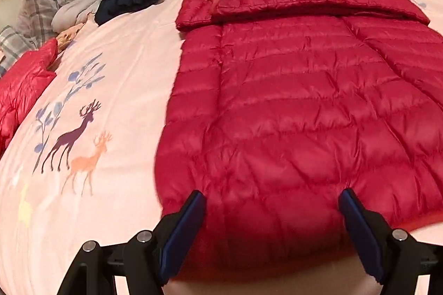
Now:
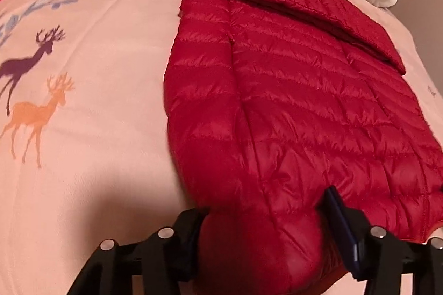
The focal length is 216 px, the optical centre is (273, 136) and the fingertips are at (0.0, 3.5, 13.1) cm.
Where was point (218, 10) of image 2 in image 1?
[209, 39]
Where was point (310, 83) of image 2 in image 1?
[294, 70]
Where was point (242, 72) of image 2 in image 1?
[225, 89]
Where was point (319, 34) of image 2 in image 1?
[313, 19]
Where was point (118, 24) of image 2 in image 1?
[138, 82]
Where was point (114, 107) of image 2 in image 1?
[140, 143]
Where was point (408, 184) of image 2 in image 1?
[430, 139]
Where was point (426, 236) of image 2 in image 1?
out of view
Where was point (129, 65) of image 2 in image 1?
[149, 110]
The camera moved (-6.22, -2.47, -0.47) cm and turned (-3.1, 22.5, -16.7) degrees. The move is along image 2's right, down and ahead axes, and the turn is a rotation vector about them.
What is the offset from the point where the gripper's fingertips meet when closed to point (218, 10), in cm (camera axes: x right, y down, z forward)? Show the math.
Match in image 1: (209, 39)
Lens distortion: noticeable, but triangulation still works here
Corrected for the turn = (209, 39) rotated by (3.1, -22.5, 16.7) degrees = (140, -29)
Parallax in x = 140 - 218 = -78 px
Pixels from centre = 140 - 273 = -133 px
Depth = (focal length * move right - pixels from centre * move ahead) / parallax = (216 * (-6.22) - (-133) * (-0.47)) / (-78) = (-1343.52 - 62.51) / (-78) = -1406.03 / (-78) = 18.0 cm
Right of the camera ~ -5.3 cm
Down from the camera ~ -12.3 cm
From the fingertips = (right, down, depth) - fingertips = (-5.3, -12.3, 18.0) - (0.0, 3.5, 13.1) = (-5.3, -15.8, 4.9) cm
Between the fingers? no
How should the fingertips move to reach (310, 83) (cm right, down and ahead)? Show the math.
Match in image 1: (294, 70)
Lens distortion: small
Corrected for the turn = (294, 70) rotated by (3.1, -22.5, 16.7) degrees = (229, 52)
Parallax in x = 229 - 310 = -81 px
Pixels from centre = 229 - 273 = -44 px
Depth = (focal length * move right - pixels from centre * move ahead) / parallax = (216 * (-6.22) - (-44) * (-0.47)) / (-81) = (-1343.52 - 20.68) / (-81) = -1364.2 / (-81) = 16.8 cm
Right of the camera = (x - centre x) * depth / focal length = (310 - 273) * 16.8 / 216 = 2.9 cm
Down from the camera = (y - centre y) * depth / focal length = (83 - 136) * 16.8 / 216 = -4.1 cm
From the fingertips = (right, down, depth) - fingertips = (2.9, -4.1, 16.8) - (0.0, 3.5, 13.1) = (2.9, -7.6, 3.7) cm
Between the fingers? no
